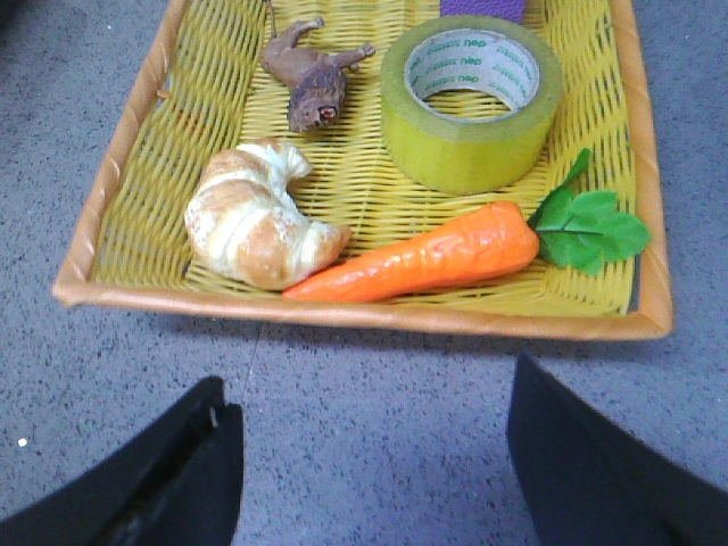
tape (x, y): (471,102)
distance the carrot at (427,259) to the spot at pixel (188,499): 22.4 centimetres.
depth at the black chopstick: Not in view.
